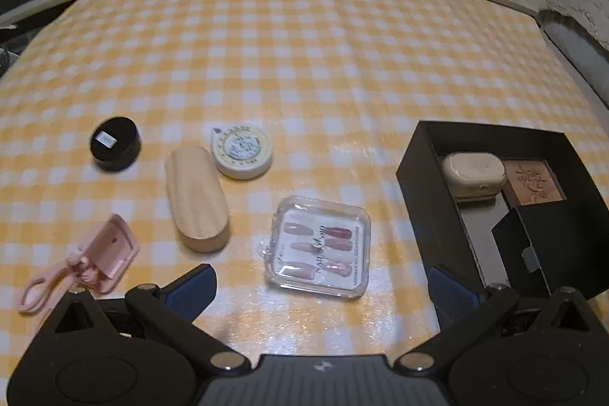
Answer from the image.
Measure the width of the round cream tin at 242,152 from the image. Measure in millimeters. 49 millimeters wide.
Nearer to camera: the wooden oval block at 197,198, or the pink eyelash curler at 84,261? That's the pink eyelash curler.
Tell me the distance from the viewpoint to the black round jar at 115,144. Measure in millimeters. It's 233 millimeters away.
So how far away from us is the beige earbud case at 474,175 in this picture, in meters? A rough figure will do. Approximately 0.26 meters.
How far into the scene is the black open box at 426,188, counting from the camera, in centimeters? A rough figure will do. The black open box at 426,188 sits about 23 centimeters away.
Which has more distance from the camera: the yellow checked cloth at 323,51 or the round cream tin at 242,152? I'd go with the yellow checked cloth.
